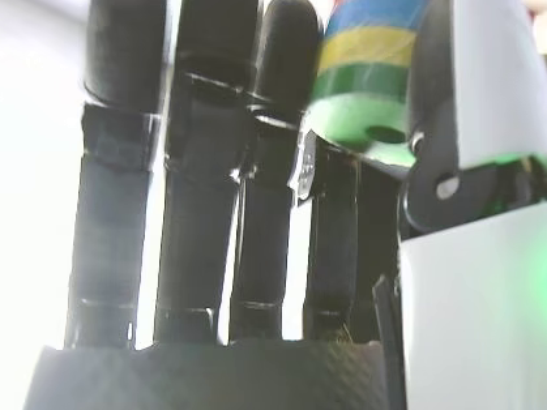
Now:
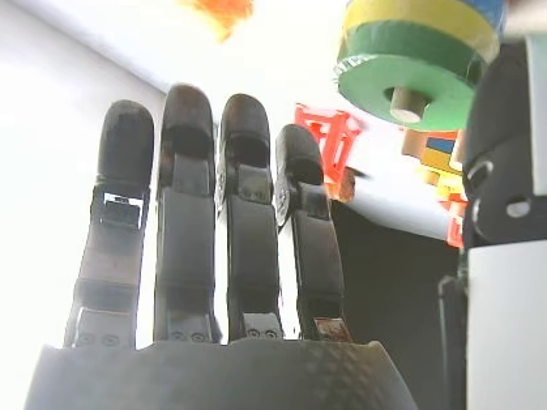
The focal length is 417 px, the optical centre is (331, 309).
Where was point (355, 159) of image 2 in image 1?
hidden
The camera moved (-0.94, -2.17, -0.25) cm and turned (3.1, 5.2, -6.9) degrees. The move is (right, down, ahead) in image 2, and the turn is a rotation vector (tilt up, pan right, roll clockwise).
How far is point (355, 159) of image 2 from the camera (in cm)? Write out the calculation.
Match in image 1: hidden, so can't triangulate
Depth ≈ 38.1 cm
